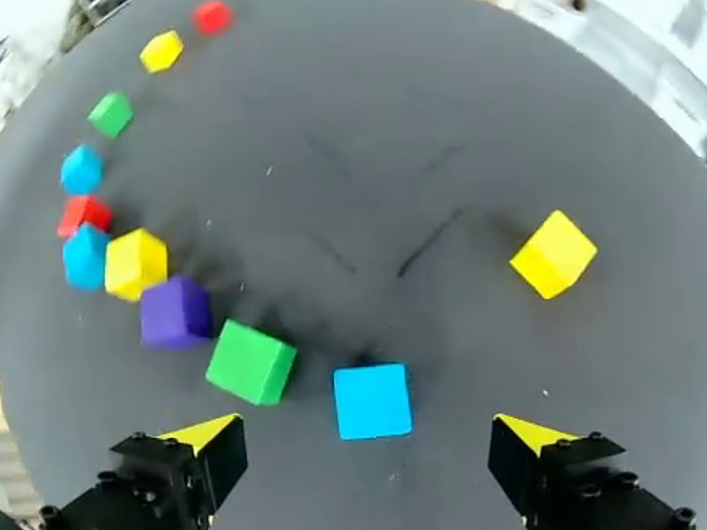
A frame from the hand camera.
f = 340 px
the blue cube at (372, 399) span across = 30mm
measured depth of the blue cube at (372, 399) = 134mm
